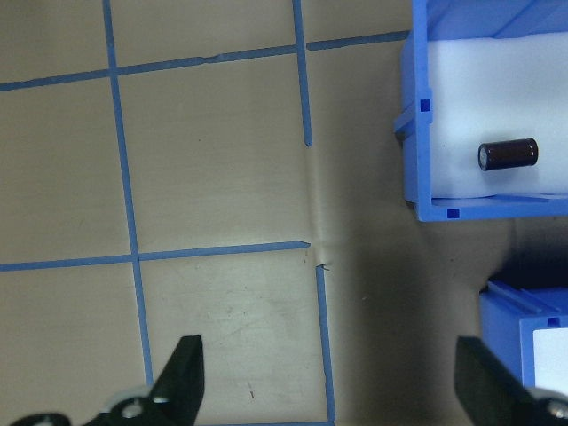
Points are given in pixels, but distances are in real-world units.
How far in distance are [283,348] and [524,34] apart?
18.23 inches

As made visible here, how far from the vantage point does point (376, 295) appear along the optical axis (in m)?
0.509

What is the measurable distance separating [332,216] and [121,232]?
0.276m

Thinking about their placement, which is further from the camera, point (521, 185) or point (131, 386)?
point (131, 386)

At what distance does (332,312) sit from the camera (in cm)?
51.7

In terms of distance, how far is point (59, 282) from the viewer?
1.819 ft

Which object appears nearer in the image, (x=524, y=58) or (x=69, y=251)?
(x=524, y=58)

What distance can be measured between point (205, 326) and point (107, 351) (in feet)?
0.467

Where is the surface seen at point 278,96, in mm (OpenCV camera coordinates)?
(-12, -143, 503)

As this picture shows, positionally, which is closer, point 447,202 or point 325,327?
point 447,202

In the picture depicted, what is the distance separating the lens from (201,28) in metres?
0.506

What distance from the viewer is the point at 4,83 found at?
0.539 m

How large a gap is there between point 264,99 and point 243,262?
8.07 inches

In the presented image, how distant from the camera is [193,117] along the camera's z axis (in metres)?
0.516

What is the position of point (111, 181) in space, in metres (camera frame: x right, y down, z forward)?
(-0.230, -0.042, 0.535)

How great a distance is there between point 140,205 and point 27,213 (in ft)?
0.524

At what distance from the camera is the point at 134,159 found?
1.735 feet

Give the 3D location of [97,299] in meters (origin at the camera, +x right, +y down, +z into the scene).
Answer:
(-0.256, 0.116, 0.551)

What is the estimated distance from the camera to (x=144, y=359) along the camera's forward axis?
550mm

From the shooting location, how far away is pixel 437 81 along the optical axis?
470 millimetres

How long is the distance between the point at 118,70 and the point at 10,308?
0.358 metres
